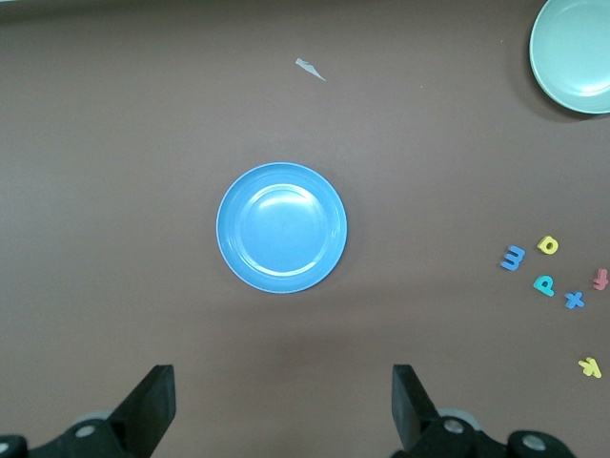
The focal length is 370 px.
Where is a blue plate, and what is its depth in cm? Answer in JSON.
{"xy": [281, 226], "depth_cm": 57.5}
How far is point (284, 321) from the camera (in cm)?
59.1
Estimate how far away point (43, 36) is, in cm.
57.7
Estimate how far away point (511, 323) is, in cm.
58.3
